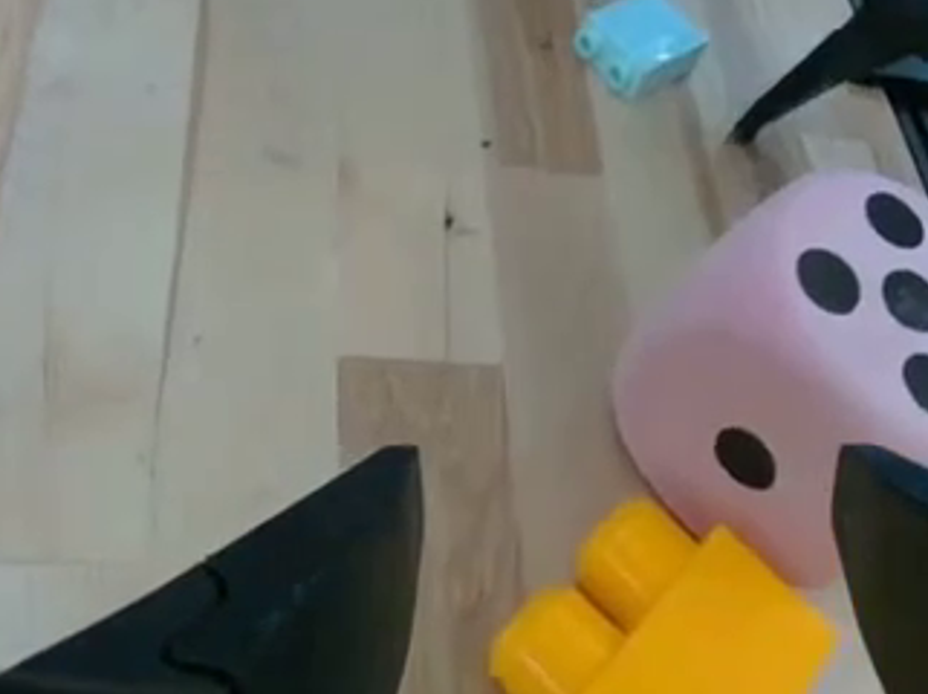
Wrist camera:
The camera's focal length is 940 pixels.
In gripper-forward terms, how far away is the yellow brick @ (660, 660) from the tips, in cm?
=> About 7.1 centimetres
In gripper-forward terms, how far away is the pink die @ (836, 365) from the tips, in cm?
=> About 8.9 centimetres
In gripper-forward terms, how far away is the light-blue brick @ (637, 44) from the tips, in cm?
=> About 25.5 centimetres
